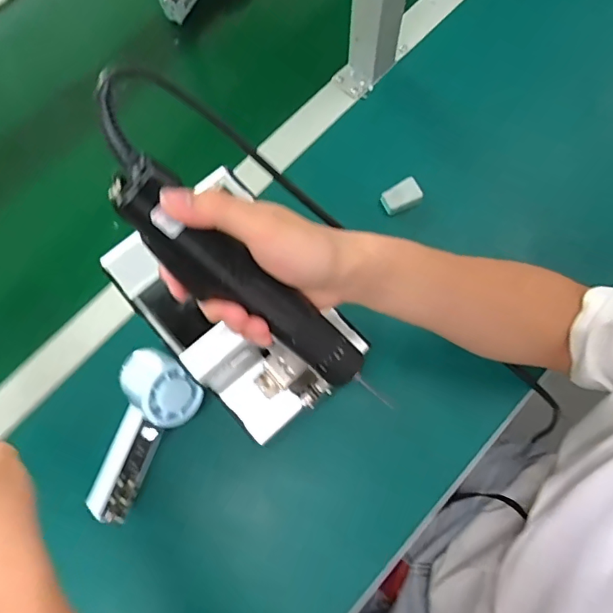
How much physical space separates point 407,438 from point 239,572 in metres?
0.201

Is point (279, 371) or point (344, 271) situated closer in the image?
point (344, 271)

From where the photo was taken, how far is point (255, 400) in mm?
411

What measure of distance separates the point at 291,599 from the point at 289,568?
0.025m

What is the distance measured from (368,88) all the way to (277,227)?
1.249 ft

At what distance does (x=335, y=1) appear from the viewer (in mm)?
1025

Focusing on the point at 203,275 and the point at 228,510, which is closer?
the point at 203,275

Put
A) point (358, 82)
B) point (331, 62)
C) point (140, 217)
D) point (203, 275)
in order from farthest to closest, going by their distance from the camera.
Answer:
1. point (331, 62)
2. point (358, 82)
3. point (203, 275)
4. point (140, 217)

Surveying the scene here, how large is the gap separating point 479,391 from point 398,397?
0.266 ft

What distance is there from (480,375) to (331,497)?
18.7cm

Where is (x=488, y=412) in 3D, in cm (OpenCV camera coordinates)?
(17.9, 10.5, 49.2)

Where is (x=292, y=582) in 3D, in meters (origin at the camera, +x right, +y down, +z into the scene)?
(-0.013, 0.255, 0.461)

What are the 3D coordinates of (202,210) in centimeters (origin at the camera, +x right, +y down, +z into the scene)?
(-5.6, -5.2, 26.8)

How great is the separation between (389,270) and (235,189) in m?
0.142

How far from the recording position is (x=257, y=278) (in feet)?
1.028

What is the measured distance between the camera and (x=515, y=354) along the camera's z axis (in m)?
0.423

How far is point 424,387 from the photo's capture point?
1.607 ft

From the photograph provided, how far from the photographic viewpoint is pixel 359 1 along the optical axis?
51.3 centimetres

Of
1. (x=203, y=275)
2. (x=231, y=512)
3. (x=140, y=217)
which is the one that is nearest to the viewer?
(x=140, y=217)

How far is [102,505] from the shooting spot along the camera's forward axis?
0.434 m

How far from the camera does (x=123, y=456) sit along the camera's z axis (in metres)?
0.443

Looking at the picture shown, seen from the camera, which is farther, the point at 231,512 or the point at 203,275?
the point at 231,512

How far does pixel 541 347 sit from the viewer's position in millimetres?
417
